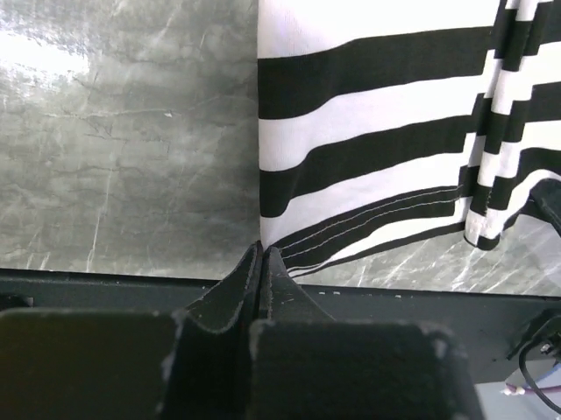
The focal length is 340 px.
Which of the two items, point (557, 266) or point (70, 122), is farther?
point (557, 266)

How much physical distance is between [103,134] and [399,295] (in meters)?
0.208

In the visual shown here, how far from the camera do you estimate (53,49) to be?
10.7 cm

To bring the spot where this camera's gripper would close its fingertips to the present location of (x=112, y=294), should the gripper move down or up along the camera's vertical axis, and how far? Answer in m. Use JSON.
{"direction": "down", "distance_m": 0.022}

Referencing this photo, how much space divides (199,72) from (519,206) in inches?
7.77

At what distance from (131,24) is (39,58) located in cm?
3.1

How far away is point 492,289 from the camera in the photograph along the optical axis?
27.8 cm

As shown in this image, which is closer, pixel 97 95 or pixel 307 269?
pixel 97 95

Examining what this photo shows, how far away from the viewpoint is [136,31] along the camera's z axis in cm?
11.2

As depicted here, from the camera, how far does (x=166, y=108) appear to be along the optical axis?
12.7 cm

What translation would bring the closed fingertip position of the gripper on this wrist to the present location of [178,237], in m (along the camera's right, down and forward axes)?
(-0.041, -0.006, 0.010)

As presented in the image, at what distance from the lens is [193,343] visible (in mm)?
42

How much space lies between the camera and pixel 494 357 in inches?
13.90

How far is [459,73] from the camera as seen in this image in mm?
148

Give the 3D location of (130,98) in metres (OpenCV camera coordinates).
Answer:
(-0.053, -0.041, 0.122)

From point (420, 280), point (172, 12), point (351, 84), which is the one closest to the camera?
point (172, 12)

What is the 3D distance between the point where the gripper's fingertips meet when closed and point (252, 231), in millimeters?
24

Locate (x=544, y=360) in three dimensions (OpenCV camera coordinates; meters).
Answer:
(0.309, 0.174, 0.396)

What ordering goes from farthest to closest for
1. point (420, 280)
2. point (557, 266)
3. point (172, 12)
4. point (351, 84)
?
point (557, 266)
point (420, 280)
point (351, 84)
point (172, 12)

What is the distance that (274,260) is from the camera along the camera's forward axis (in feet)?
0.403

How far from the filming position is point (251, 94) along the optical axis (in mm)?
134

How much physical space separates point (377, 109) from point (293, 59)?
0.150 ft

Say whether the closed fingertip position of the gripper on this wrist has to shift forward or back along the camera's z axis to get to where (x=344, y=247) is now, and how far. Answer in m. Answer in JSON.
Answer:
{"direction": "forward", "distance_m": 0.034}

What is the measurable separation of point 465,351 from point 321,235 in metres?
0.249

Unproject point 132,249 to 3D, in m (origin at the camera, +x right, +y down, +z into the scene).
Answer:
(-0.067, 0.017, 0.156)

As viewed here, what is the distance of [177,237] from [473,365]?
341 millimetres
